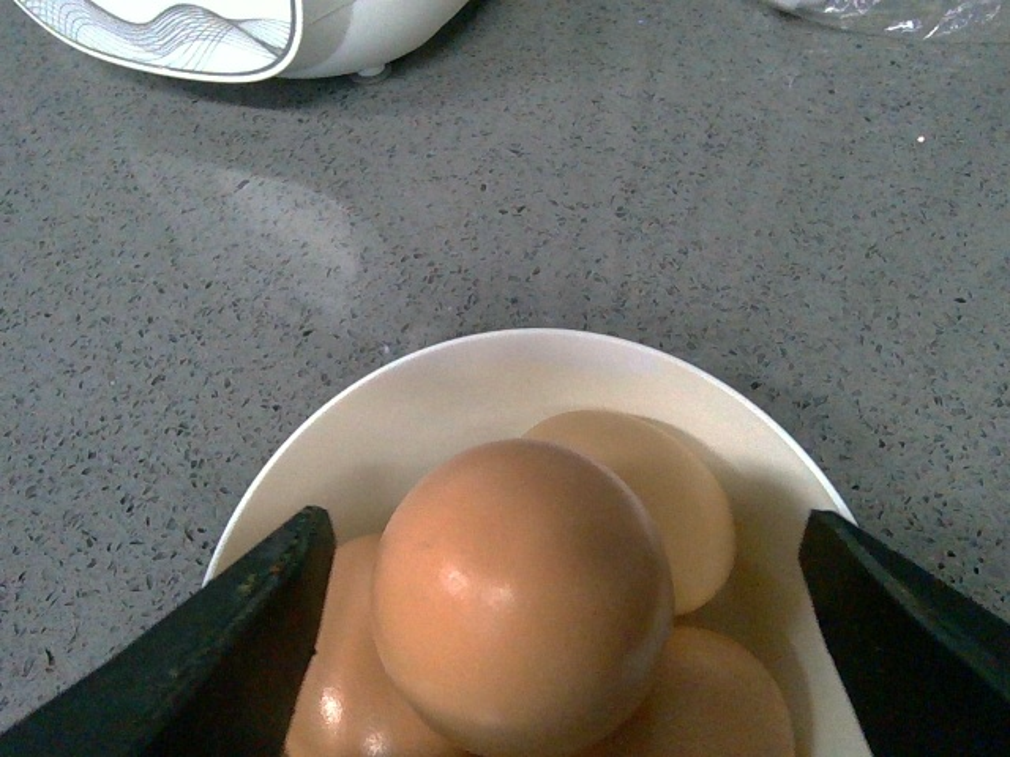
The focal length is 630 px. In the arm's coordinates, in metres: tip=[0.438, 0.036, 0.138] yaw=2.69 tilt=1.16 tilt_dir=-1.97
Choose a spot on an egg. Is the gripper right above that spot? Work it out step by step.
Egg: pixel (519, 593)
Where the gripper would land: (555, 527)
Error right in the image ≈ -0.005 m
Error up in the image ≈ -0.018 m
Image right, in the arm's axes = (cos(yaw), sin(yaw)) = (cos(2.69), sin(2.69)) = (-0.900, 0.436)
Image up, in the arm's axes = (-sin(yaw), cos(yaw)) = (-0.436, -0.900)
Move = error right * image right + error up * image up = -0.005 * (-0.900, 0.436) + (-0.018) * (-0.436, -0.900) = (0.012, 0.014) m
Goal = tip + move = (0.438, 0.036) + (0.012, 0.014) = (0.450, 0.050) m
Distance to move = sqrt(0.012^2 + 0.014^2) = 0.018 m
Lined up (within 0.02 m)? 0.018 < 0.02, so yes
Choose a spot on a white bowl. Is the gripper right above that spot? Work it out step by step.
White bowl: pixel (472, 371)
Where the gripper would land: (555, 527)
Error right in the image ≈ -0.017 m
Error up in the image ≈ 0.042 m
Image right, in the arm's axes = (cos(yaw), sin(yaw)) = (cos(2.69), sin(2.69)) = (-0.900, 0.436)
Image up, in the arm's axes = (-sin(yaw), cos(yaw)) = (-0.436, -0.900)
Move = error right * image right + error up * image up = -0.017 * (-0.900, 0.436) + 0.042 * (-0.436, -0.900) = (-0.003, -0.045) m
Goal = tip + move = (0.438, 0.036) + (-0.003, -0.045) = (0.435, -0.009) m
Distance to move = sqrt((-0.003)^2 + (-0.045)^2) = 0.045 m
Lined up (within 0.02 m)? 0.045 >= 0.02, so no
